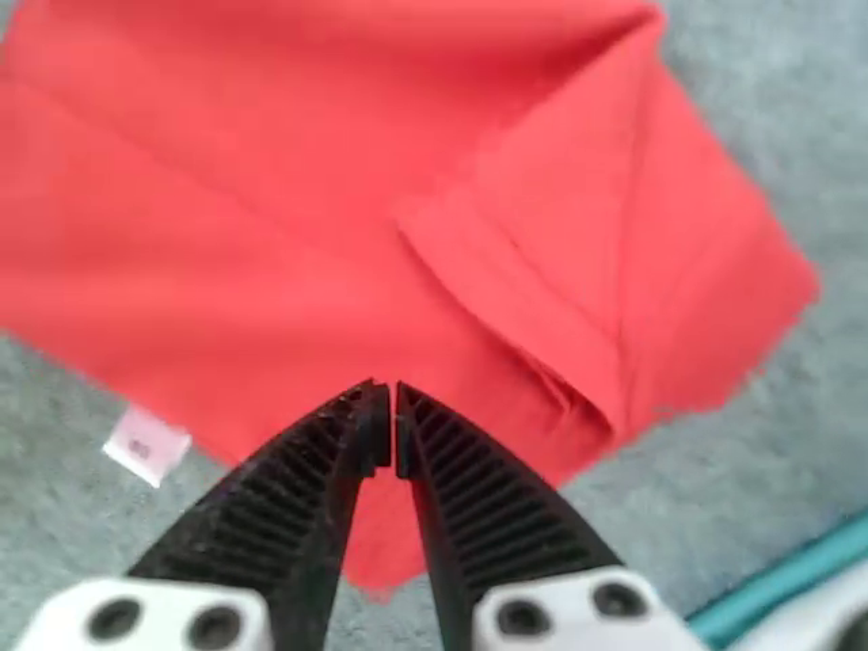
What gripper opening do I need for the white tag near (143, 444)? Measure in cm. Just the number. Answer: 2.2
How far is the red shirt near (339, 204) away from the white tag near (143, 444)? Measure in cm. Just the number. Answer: 9.5
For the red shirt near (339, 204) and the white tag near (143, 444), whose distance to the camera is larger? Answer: white tag
